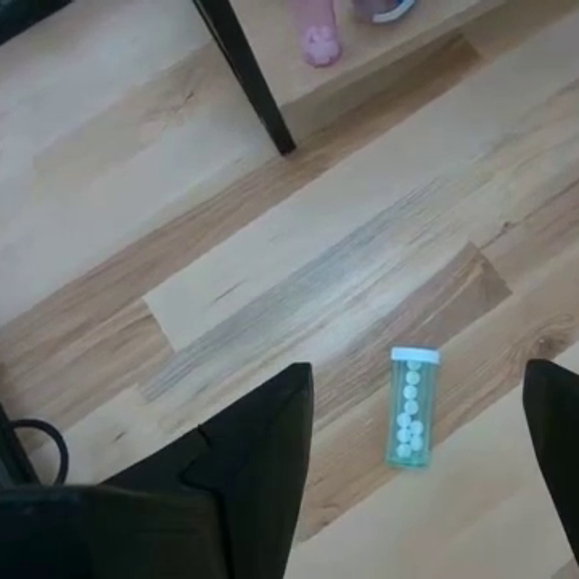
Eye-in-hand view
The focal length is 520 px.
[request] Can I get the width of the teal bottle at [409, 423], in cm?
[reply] 2.6 centimetres
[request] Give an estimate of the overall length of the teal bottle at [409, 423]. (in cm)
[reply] 6.6 centimetres
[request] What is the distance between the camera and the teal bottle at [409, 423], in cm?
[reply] 28.5 centimetres
